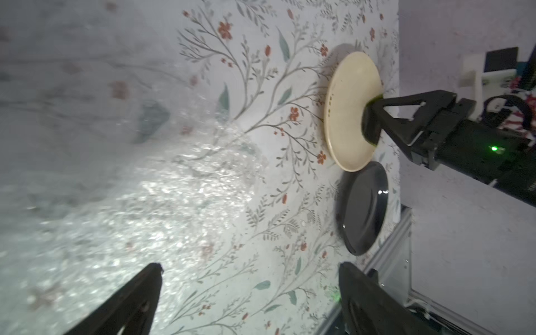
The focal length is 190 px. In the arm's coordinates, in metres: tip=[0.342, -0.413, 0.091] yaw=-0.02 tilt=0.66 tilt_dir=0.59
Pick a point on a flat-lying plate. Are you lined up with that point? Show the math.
Flat-lying plate: pixel (354, 87)
Going straight down, the gripper lands at: (205, 215)
Offset right in the image ≈ 0.233 m
Offset up in the image ≈ 0.139 m
Image right, in the arm's axes = (cos(yaw), sin(yaw)) = (cos(-0.02), sin(-0.02)) = (1.000, -0.020)
Image up, in the arm's axes = (-sin(yaw), cos(yaw)) = (0.020, 1.000)
Move = offset right × image right + offset up × image up = 0.233 × (1.000, -0.020) + 0.139 × (0.020, 1.000) = (0.236, 0.134) m
Goal = tip + move = (0.342, -0.413) + (0.236, 0.134) = (0.578, -0.279) m
Length of the move = √(0.236² + 0.134²) = 0.271 m
Lined up (within 0.02 m)? 0.271 ≥ 0.02, so no
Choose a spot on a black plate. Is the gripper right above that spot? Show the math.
Black plate: pixel (361, 207)
Going straight down, the gripper lands at: (205, 215)
Offset right in the image ≈ 0.283 m
Offset up in the image ≈ -0.046 m, after correcting for the viewing angle (in raw pixels, the point is above the landing spot)
Image right, in the arm's axes = (cos(yaw), sin(yaw)) = (cos(-0.02), sin(-0.02)) = (1.000, -0.020)
Image up, in the arm's axes = (-sin(yaw), cos(yaw)) = (0.020, 1.000)
Move = offset right × image right + offset up × image up = 0.283 × (1.000, -0.020) + (-0.046) × (0.020, 1.000) = (0.282, -0.052) m
Goal = tip + move = (0.342, -0.413) + (0.282, -0.052) = (0.624, -0.465) m
Length of the move = √(0.282² + (-0.052)²) = 0.287 m
Lined up (within 0.02 m)? 0.287 ≥ 0.02, so no
